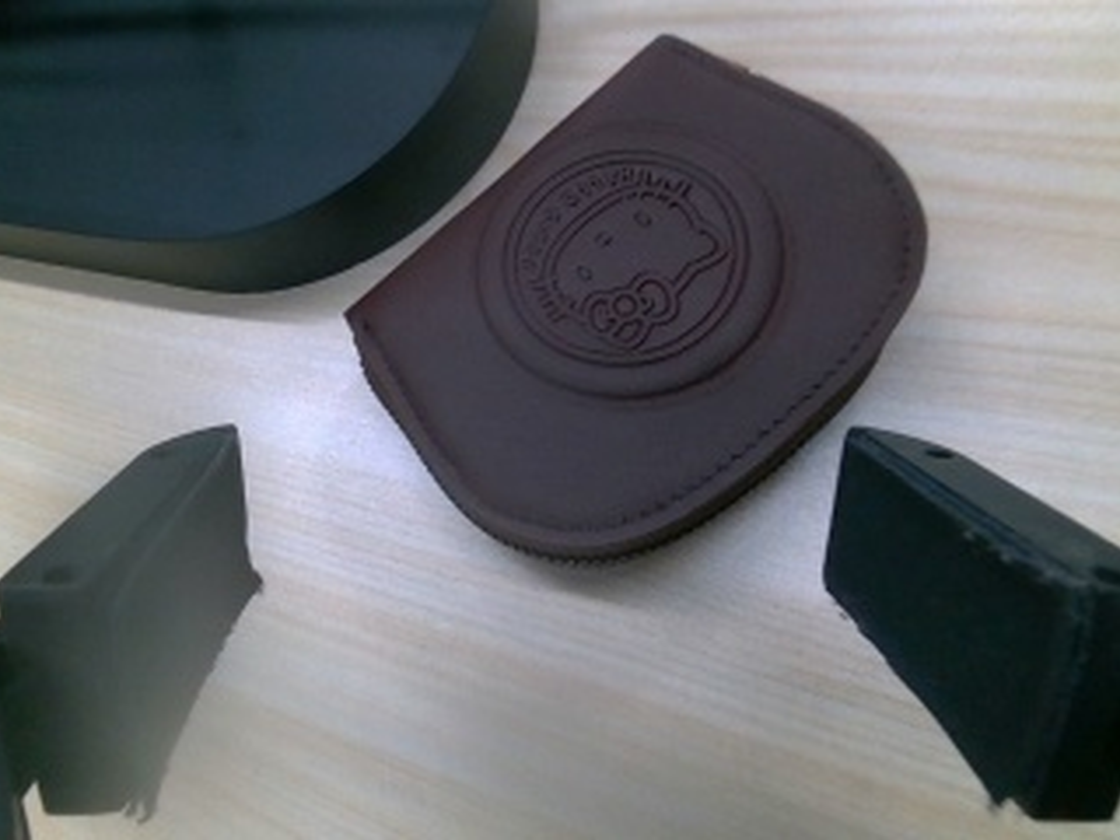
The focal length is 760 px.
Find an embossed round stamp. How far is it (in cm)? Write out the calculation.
Location: (631, 257)
Edge pixels: (481, 260), (778, 260)
Span in the image = 778 - 481 = 297 px
True span ≈ 5.8 cm
Depth = focal length * true span / span in the image = 760 * 5.8 / 297 = 14.8 cm
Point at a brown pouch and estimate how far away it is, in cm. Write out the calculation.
Location: (631, 323)
Edge pixels: (448, 489), (855, 129)
Span in the image = sqrt((855 - 448)^2 + (489 - 129)^2) = 543 px
True span ≈ 10.6 cm
Depth = focal length * true span / span in the image = 760 * 10.6 / 543 = 14.8 cm
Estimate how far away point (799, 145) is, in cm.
14.8
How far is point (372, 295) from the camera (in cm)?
16.7
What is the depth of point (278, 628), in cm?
17.8
